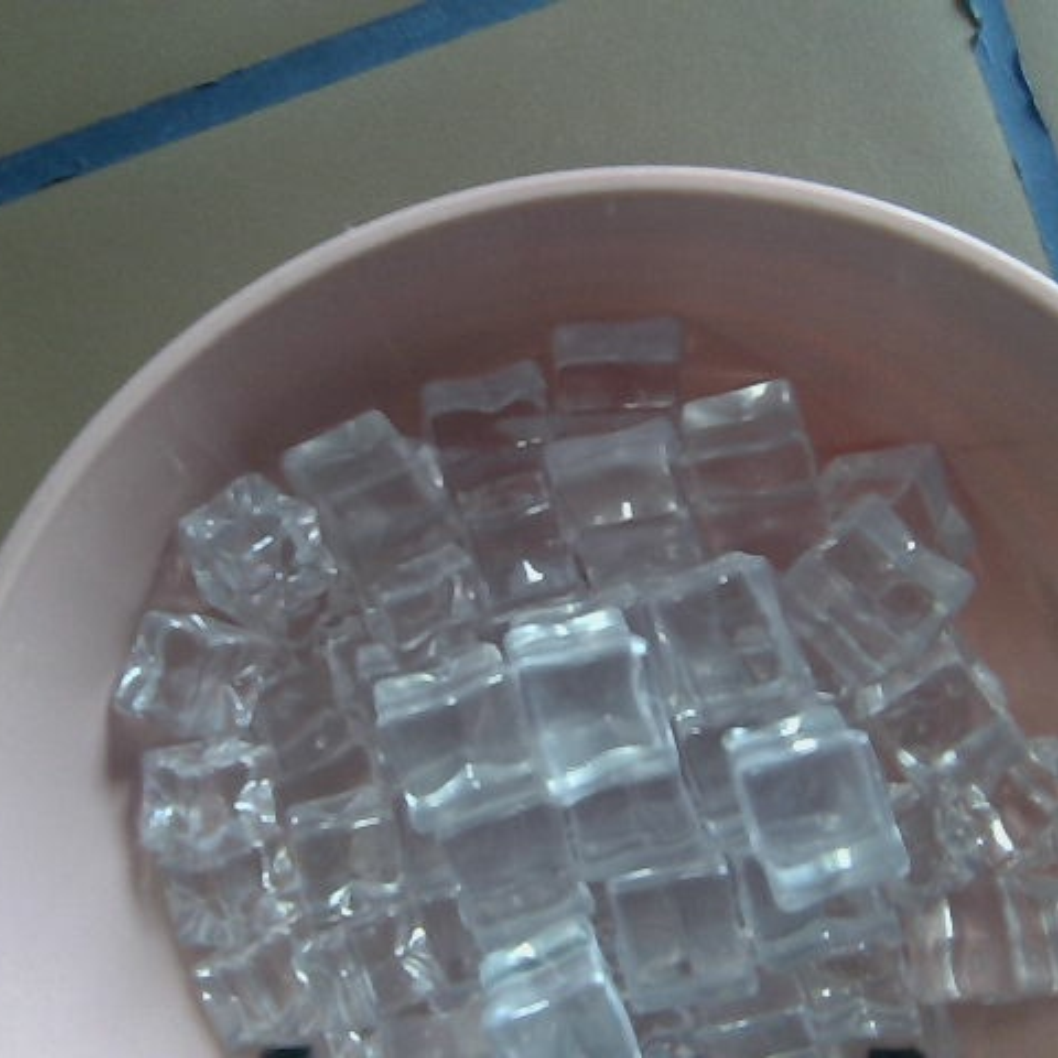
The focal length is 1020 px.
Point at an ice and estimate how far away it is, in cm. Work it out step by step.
Position in the image: (263, 563)
Edge pixels: (191, 512), (325, 596)
Span in the image = √((325 - 191)² + (596 - 512)²) = 158 px
Actual span ≈ 2.7 cm
Distance from the camera = focal length × actual span / span in the image = 1020 × 2.7 / 158 = 17.4 cm
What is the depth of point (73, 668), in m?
0.161
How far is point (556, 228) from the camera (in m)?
0.145
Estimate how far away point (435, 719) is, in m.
0.181
